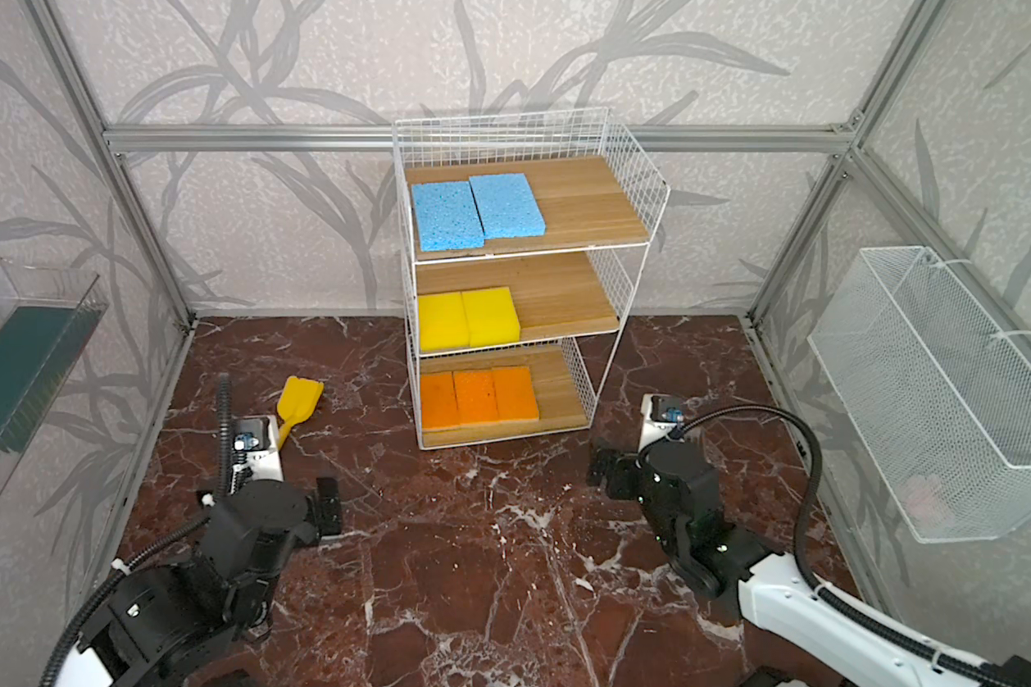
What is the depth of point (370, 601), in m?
0.873
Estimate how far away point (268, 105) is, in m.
0.942
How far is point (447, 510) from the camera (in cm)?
96.1
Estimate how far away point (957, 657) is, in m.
0.451
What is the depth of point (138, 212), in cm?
105.2
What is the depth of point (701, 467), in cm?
62.3
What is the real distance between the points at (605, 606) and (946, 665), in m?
0.460
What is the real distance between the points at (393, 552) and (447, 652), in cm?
16.5
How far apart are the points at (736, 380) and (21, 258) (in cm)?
117.9
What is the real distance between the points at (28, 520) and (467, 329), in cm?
66.4
